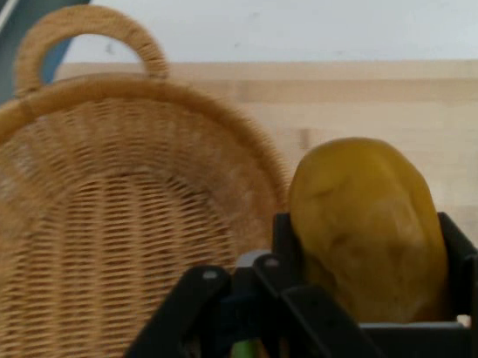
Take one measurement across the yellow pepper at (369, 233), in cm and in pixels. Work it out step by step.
Physical size ~ 4.1 cm
Edge pixels: (303, 248), (438, 218)
Size in the image = sqrt((438 - 303)**2 + (248 - 218)**2) = 138 px
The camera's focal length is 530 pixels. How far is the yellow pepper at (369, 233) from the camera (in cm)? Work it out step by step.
Depth = focal length * physical size / size in the image = 530 * 4.1 / 138 = 15.7 cm
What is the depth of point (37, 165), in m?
0.40
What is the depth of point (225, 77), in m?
0.46
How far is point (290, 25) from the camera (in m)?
0.49
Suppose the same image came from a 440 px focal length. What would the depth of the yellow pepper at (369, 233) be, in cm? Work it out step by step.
Depth = focal length * physical size / size in the image = 440 * 4.1 / 138 = 13.1 cm
